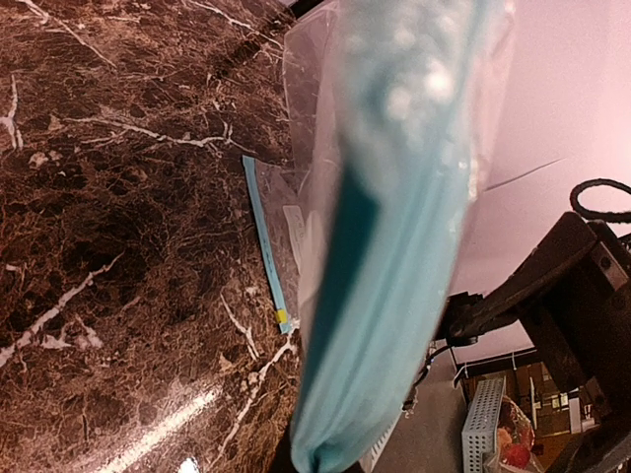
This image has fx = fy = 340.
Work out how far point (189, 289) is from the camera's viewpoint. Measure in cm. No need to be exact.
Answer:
27cm
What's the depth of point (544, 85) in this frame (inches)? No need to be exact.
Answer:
21in
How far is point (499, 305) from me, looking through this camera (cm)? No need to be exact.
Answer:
11cm
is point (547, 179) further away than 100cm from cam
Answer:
No
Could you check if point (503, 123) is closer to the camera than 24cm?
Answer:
No
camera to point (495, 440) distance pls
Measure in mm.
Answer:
570mm
